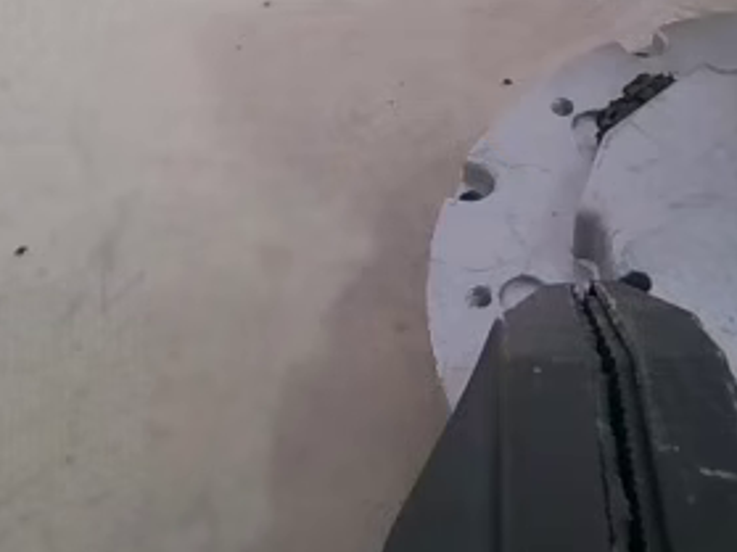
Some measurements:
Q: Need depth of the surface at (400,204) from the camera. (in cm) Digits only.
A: 16.9
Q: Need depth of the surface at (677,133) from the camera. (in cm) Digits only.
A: 12.3
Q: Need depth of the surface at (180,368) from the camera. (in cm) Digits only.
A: 15.3
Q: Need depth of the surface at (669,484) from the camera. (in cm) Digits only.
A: 6.3
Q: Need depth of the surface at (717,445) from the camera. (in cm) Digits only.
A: 6.6
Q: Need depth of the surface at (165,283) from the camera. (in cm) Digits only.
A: 16.4
